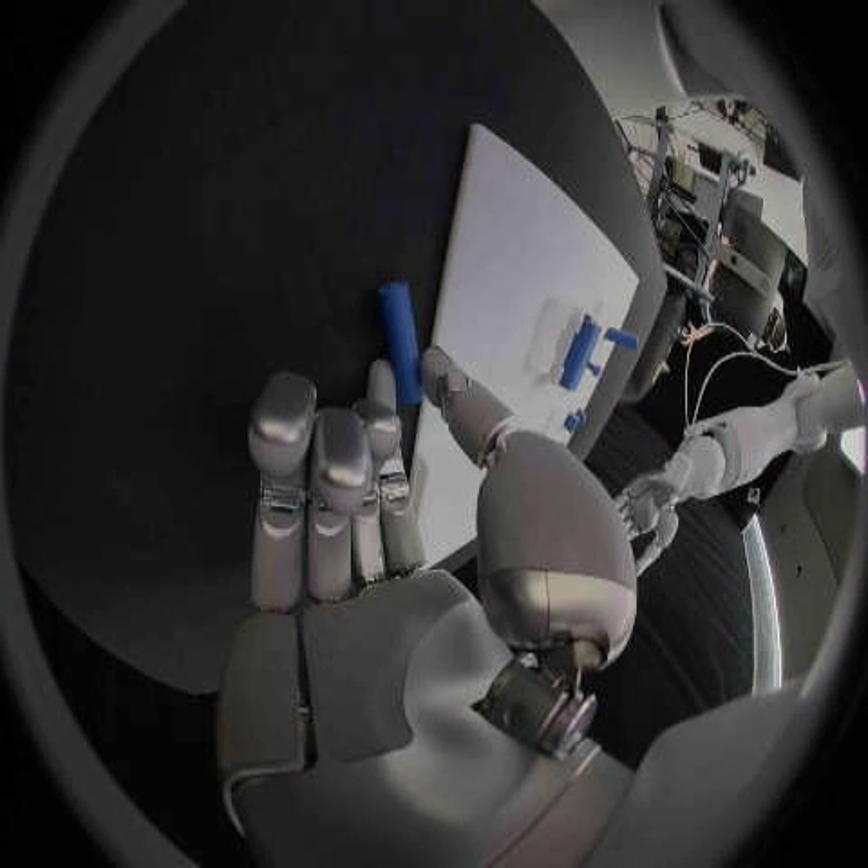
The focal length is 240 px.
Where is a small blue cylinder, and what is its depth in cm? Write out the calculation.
Pixel: (398, 342)
Endpoints: (386, 347), (418, 342)
Apparent size = √((418 − 386)² + (347 − 342)²) = 32 px
True size ≈ 1.6 cm
Distance = focal length × true size / apparent size = 240 × 1.6 / 32 = 12.0 cm
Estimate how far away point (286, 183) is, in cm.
6.4
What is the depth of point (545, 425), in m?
0.307
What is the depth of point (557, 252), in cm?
15.3
